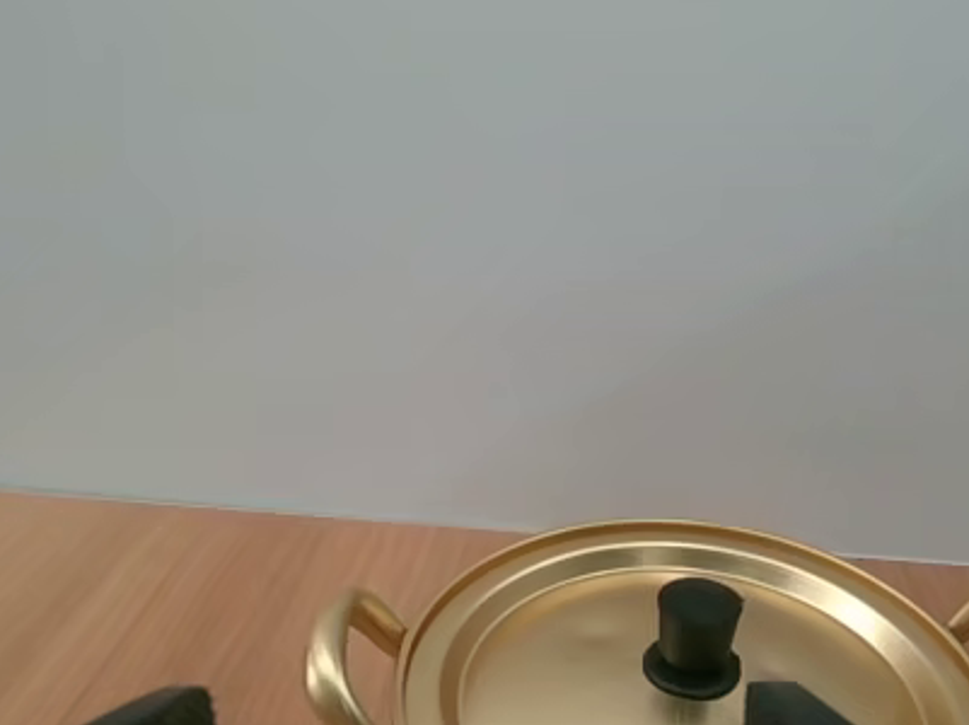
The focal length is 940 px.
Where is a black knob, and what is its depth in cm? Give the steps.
Position in the image: (692, 663)
Edge pixels: (689, 697), (696, 578)
Span in pixels = √((696 - 689)² + (697 - 578)²) = 119 px
Actual span ≈ 3.1 cm
Depth = focal length × actual span / span in pixels = 940 × 3.1 / 119 = 24.5 cm
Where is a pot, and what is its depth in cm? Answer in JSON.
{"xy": [569, 711], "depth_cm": 24.5}
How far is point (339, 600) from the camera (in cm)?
25.5
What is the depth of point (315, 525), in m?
0.449
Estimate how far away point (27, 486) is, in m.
0.454
